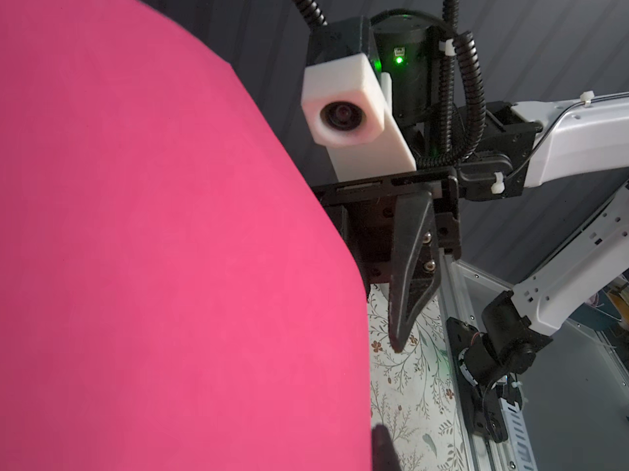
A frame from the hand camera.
[request] How far is the surface at (546, 396) from me, looking through this camera (cm)?
[reply] 53.4
[request] How far into the scene is the surface at (345, 155), counting from the camera (cm)?
[reply] 19.0
[request] Give an estimate of the distance between the surface at (116, 144) and the surface at (517, 292). I need it in cm.
[reply] 51.0
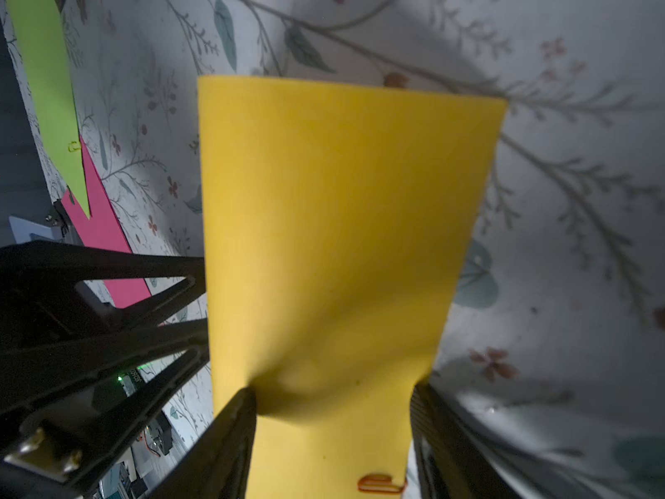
[request] How far is the surface at (208, 376) from me, looking through this camera (cm)?
[reply] 21.8
[request] How far into the scene is the surface at (143, 336), counting from the camera (cm)?
[reply] 11.6
[request] Give an estimate of the distance between the surface at (7, 27) and the surface at (48, 273). I need it in cm.
[reply] 39.1
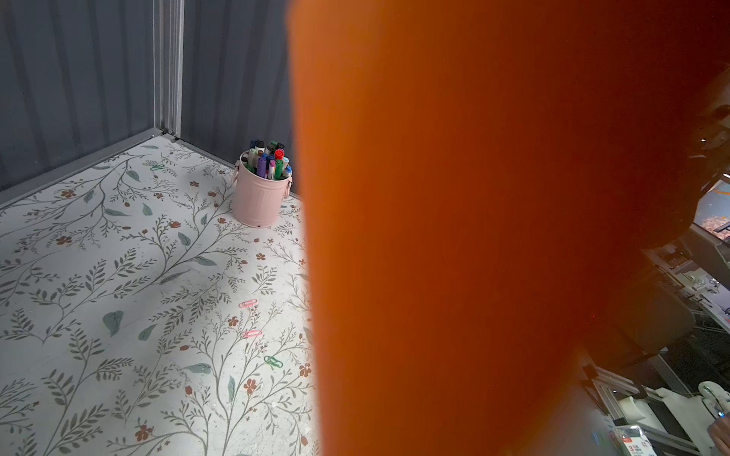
[request] How far is the surface at (616, 392) from me, looking through this camera (cm)?
[reply] 70.1
[request] How far into the scene is the surface at (104, 339), counting from the camera (cm)?
[reply] 30.3
[request] Give an estimate of the distance between the surface at (183, 378) and the surface at (104, 339). I need it in cm.
[reply] 10.1
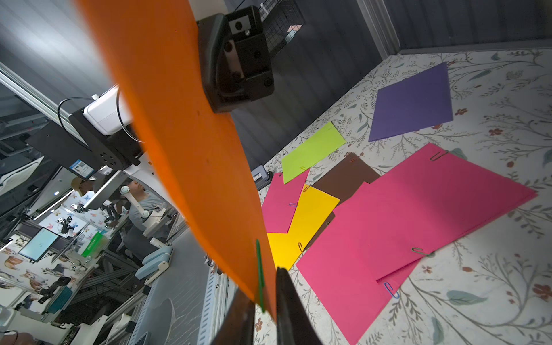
[request] How far is the surface at (423, 58) from me, looking through this camera (cm)?
[reply] 52.2
[request] How far into the scene is the surface at (468, 179), counting from the camera (cm)?
[reply] 27.6
[request] Give an estimate of the distance between the surface at (468, 179) and the surface at (485, 17). I need it in cm.
[reply] 37.6
